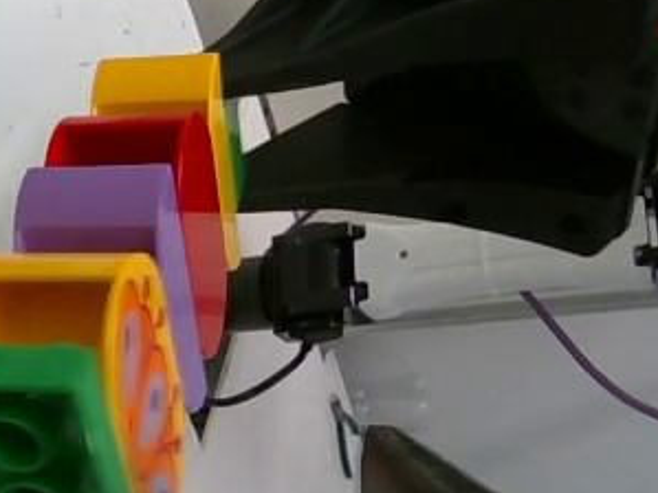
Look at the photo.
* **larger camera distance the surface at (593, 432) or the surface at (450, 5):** surface at (593, 432)
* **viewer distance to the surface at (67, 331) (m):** 0.14
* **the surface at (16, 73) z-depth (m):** 0.51
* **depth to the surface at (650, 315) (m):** 1.15
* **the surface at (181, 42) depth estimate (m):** 0.78
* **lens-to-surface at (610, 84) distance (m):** 0.25
